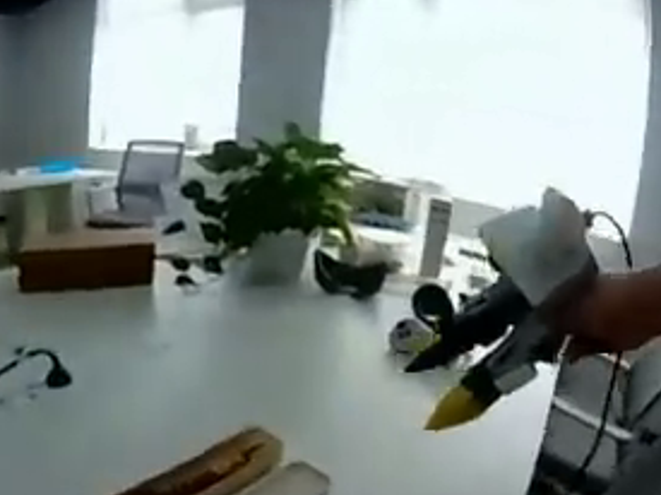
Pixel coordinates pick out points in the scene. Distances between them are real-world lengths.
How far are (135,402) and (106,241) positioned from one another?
0.543 m

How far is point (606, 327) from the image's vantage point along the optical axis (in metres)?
0.350

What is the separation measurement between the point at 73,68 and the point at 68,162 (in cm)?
102.0

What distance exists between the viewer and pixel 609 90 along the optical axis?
2.136 m

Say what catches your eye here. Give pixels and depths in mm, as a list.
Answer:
- case (186, 491): 426 mm

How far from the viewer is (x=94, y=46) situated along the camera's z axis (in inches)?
159.78

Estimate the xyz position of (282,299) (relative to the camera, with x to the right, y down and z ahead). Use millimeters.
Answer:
(-101, 108, 1066)

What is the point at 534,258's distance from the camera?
343mm

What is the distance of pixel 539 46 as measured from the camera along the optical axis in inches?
90.29

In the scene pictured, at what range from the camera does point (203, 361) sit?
0.737 metres

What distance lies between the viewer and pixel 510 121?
8.013 feet

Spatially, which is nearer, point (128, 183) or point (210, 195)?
point (210, 195)

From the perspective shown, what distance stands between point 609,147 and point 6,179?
3762mm

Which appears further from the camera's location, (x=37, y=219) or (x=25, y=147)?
(x=25, y=147)

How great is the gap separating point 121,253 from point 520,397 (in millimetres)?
824

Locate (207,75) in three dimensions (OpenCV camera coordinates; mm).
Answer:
(-839, -1280, 3499)

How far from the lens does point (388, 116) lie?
279.1 cm

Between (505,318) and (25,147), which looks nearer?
(505,318)
